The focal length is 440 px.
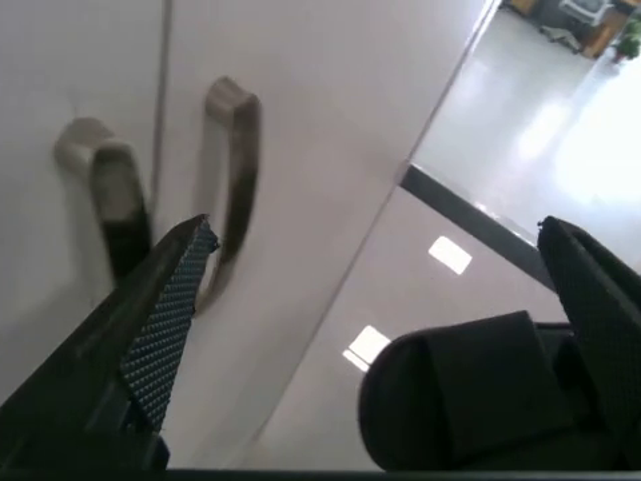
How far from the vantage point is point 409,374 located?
28.4 cm

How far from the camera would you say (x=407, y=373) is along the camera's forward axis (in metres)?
0.285

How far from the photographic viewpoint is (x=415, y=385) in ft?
0.933

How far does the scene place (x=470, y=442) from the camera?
0.254m

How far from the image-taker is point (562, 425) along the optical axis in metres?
0.246

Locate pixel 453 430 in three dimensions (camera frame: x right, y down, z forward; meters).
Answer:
(0.081, 0.116, 0.259)

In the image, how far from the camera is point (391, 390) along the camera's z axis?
28.4 cm

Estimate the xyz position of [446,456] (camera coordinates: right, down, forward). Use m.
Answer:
(0.079, 0.135, 0.265)

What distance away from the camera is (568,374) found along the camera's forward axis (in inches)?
11.20

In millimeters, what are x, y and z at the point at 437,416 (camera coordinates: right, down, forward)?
(74, 111, 269)

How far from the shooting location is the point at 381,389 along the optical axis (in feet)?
0.932

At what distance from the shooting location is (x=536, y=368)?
26.5cm
